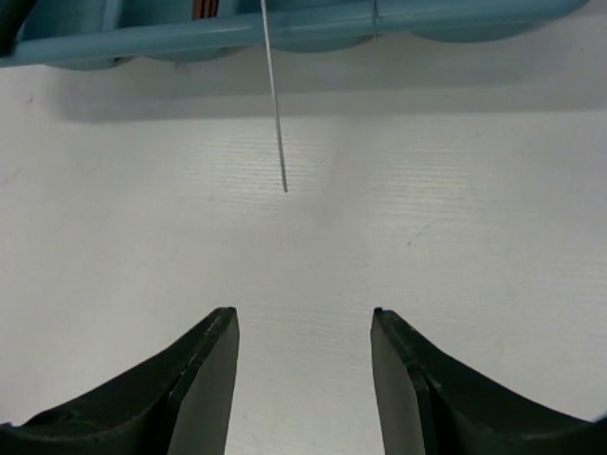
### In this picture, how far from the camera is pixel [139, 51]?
~396 millimetres

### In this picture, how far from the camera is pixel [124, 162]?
~496 millimetres

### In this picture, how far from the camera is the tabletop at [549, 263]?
~337 millimetres

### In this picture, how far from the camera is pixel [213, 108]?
~465 millimetres

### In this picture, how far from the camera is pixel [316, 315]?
~394 millimetres

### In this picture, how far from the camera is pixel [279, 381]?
~397 millimetres

